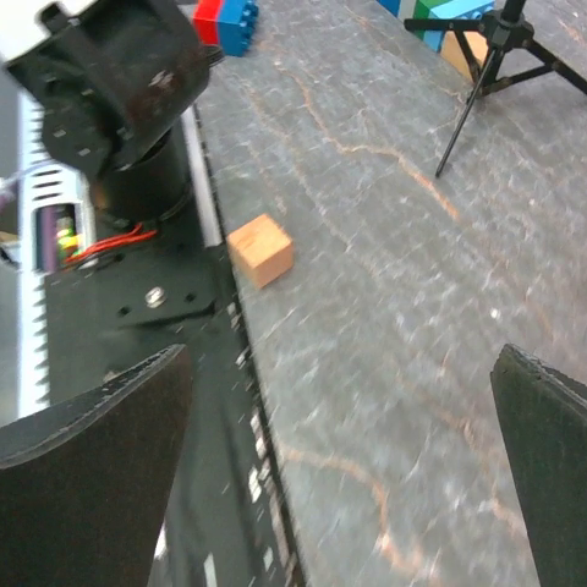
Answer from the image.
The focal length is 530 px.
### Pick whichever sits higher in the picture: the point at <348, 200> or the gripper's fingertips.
the point at <348, 200>

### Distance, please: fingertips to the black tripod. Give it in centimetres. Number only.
35.4

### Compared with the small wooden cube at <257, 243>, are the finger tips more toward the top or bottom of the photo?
bottom

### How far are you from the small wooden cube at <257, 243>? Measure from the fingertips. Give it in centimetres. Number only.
19.4

